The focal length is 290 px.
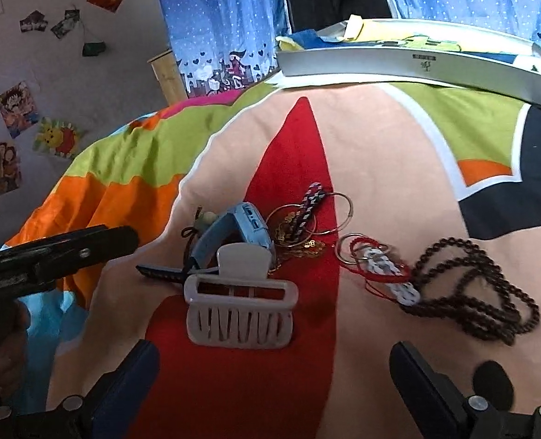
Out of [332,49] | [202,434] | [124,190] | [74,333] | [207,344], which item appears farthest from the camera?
[124,190]

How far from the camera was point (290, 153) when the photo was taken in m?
0.27

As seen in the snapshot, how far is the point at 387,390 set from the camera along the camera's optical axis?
0.329 ft

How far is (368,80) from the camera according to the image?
263mm

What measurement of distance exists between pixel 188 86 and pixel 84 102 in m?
1.14

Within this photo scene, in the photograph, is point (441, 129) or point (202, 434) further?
point (441, 129)

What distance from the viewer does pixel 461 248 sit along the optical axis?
0.501ft

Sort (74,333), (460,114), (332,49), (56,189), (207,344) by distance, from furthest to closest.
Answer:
(56,189) → (332,49) → (460,114) → (74,333) → (207,344)

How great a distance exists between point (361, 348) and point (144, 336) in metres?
0.13

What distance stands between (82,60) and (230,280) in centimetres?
239.4

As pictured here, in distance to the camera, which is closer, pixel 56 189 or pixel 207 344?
pixel 207 344

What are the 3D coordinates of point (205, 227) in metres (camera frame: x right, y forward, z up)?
(-0.053, 0.226, -0.006)

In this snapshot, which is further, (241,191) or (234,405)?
(241,191)

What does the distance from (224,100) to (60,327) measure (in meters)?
0.50

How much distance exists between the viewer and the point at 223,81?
1190 millimetres

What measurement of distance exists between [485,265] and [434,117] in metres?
0.14

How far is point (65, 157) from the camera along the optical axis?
1.65m

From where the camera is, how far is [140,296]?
0.18 m

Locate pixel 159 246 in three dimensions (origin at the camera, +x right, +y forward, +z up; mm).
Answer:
(-107, 258, -24)

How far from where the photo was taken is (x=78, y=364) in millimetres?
153

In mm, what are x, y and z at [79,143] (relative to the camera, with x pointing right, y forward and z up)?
(-1400, 1726, 619)

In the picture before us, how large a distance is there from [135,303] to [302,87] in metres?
0.28

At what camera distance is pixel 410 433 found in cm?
7.9
